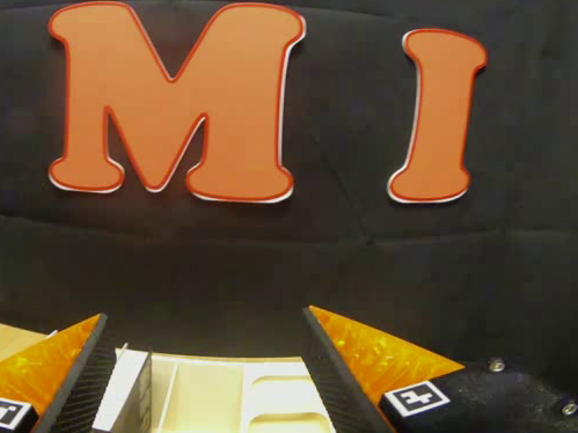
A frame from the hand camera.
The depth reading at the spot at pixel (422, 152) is 0.52 m.
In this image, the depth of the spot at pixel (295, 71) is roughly 0.45 m.
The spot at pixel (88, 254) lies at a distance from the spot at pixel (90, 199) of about 0.10 m.
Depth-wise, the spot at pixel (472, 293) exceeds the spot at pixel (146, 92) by 0.21 m.
